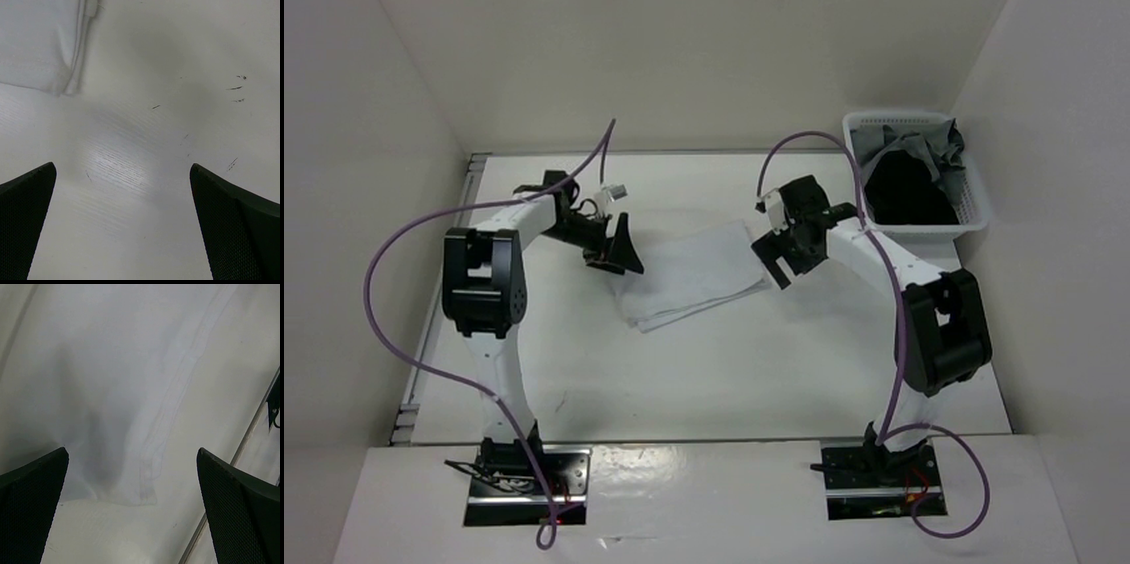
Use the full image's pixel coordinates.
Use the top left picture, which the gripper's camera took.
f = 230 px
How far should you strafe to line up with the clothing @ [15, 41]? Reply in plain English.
The left/right displacement of the clothing @ [15, 41] relative to the tool tip is 3.3 in to the left.
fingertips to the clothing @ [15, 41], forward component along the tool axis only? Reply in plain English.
Only counting the approach direction, the clothing @ [15, 41] is forward of the fingertip plane by 3.4 in.
